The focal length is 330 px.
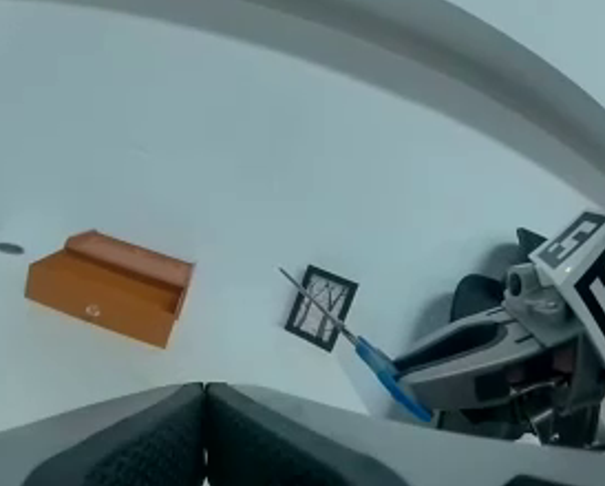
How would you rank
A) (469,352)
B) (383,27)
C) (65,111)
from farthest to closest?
(383,27) > (65,111) > (469,352)

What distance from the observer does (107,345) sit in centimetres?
40.2

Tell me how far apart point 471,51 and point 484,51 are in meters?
0.033

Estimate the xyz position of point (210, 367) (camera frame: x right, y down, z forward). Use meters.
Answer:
(-0.131, 0.191, 0.475)

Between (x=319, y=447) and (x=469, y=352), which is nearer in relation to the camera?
(x=319, y=447)

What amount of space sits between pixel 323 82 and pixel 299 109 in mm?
85

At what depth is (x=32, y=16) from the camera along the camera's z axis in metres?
0.538

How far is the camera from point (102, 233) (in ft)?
2.167

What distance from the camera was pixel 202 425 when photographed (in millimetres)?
98

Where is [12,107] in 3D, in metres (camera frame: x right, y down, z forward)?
(-0.679, -0.336, 0.563)

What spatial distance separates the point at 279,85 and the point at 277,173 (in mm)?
199

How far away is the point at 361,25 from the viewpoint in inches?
28.36

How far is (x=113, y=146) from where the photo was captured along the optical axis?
2.096 feet

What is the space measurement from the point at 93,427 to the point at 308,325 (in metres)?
0.699

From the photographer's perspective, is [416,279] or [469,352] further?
[416,279]

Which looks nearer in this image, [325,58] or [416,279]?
[325,58]

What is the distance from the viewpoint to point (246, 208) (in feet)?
2.377

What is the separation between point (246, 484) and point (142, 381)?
0.351m

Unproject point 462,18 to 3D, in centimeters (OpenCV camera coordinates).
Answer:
(36.4, -45.9, 63.1)

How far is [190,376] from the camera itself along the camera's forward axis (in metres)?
0.429

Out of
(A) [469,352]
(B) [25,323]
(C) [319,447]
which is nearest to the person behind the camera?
(C) [319,447]

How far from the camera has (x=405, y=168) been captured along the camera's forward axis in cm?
79.0

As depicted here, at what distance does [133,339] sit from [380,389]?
2.173 feet
